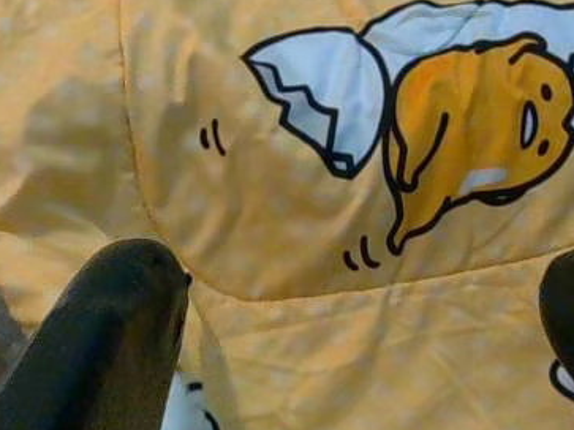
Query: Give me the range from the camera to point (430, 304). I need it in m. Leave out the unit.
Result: 0.446
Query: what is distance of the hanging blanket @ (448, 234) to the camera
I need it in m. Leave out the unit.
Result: 0.446
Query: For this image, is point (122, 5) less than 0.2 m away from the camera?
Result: No.
